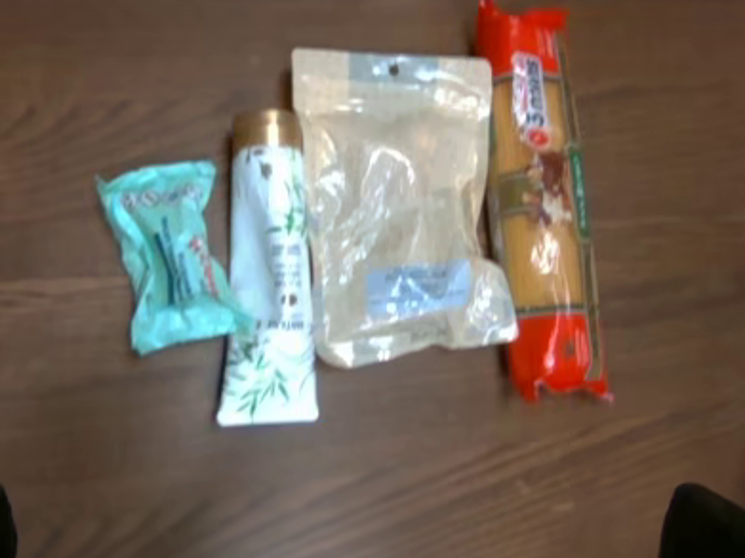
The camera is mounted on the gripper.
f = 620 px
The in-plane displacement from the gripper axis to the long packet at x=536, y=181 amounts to 154 mm to the right and 52 mm down.
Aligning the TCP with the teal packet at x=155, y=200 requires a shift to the left.
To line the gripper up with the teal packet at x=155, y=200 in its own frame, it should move 115 mm to the left and 49 mm down.
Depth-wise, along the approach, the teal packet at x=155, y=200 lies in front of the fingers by 323 mm.
